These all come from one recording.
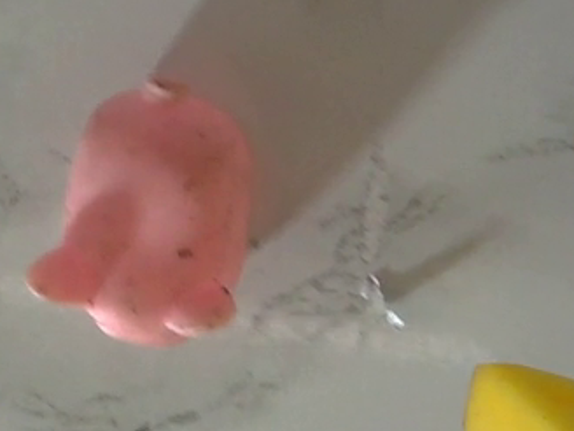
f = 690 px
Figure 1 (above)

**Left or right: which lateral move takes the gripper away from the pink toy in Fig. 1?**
Right.

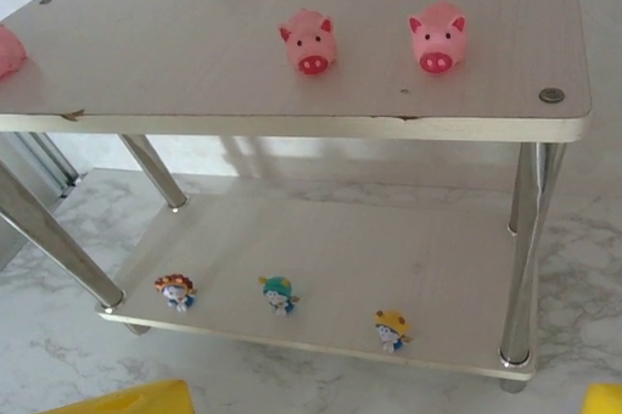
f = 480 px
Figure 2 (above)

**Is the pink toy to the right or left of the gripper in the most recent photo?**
Right.

